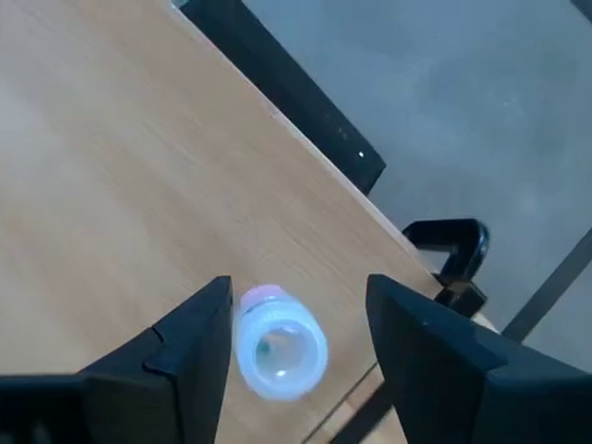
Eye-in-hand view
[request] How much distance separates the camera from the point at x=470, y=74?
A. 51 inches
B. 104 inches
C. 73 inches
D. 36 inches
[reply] A.
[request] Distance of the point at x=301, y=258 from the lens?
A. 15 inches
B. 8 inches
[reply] B.
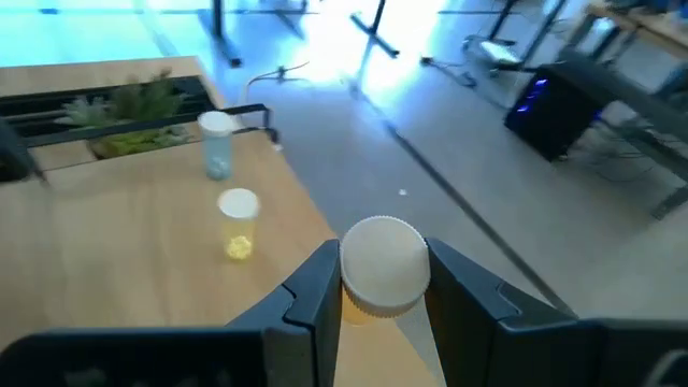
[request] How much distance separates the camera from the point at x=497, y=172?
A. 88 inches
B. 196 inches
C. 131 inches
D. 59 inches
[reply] A.
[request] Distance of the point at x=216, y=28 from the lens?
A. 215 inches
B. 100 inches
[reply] B.
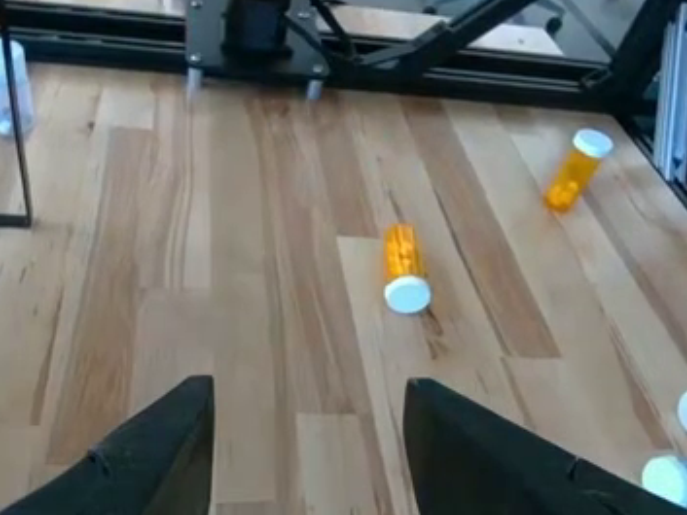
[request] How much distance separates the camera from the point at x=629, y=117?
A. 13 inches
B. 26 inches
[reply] B.
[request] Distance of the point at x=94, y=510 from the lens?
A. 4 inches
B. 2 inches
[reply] B.
